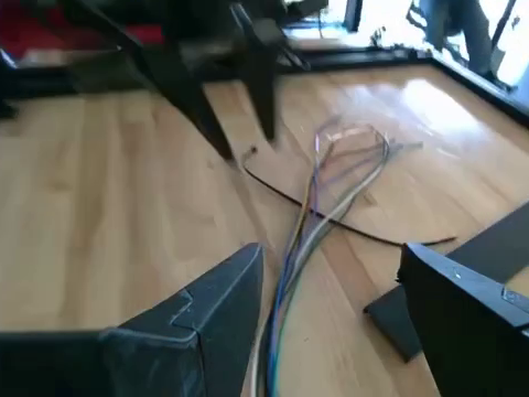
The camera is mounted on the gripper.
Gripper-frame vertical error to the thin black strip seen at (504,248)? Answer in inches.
Move 4.7 in down.
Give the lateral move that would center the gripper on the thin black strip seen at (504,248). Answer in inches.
7.7 in right, roughly.
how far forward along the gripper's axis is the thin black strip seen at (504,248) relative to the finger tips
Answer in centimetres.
22.5 cm from the fingertips.
